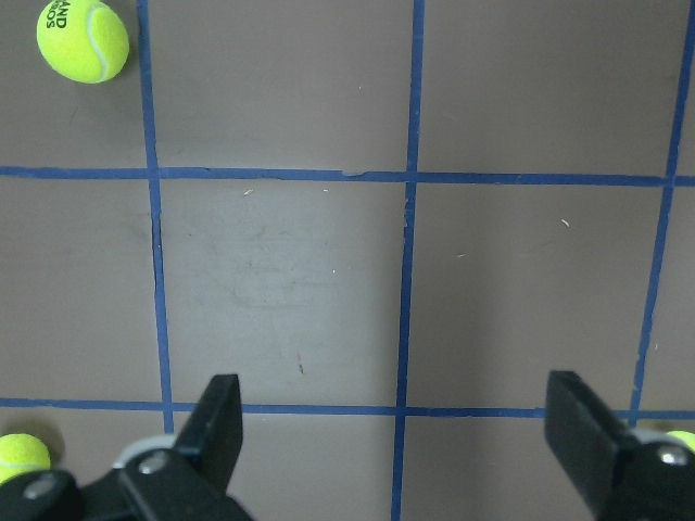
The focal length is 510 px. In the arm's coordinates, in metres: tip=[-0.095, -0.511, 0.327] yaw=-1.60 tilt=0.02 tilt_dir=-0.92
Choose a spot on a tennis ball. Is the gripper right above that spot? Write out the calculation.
Tennis ball: pixel (80, 35)
Going straight down, the gripper lands at: (371, 232)
Error right in the picture ≈ -0.223 m
Error up in the picture ≈ 0.166 m
Picture right, in the arm's axes = (cos(yaw), sin(yaw)) = (cos(-1.60), sin(-1.60)) = (-0.029, -1.000)
Picture up, in the arm's axes = (-sin(yaw), cos(yaw)) = (1.000, -0.029)
Move = error right × picture right + error up × picture up = -0.223 × (-0.029, -1.000) + 0.166 × (1.000, -0.029) = (0.172, 0.218) m
Goal = tip + move = (-0.095, -0.511) + (0.172, 0.218) = (0.077, -0.293) m
Length of the move = √(0.172² + 0.218²) = 0.278 m
Lined up (within 0.02 m)? 0.278 ≥ 0.02, so no
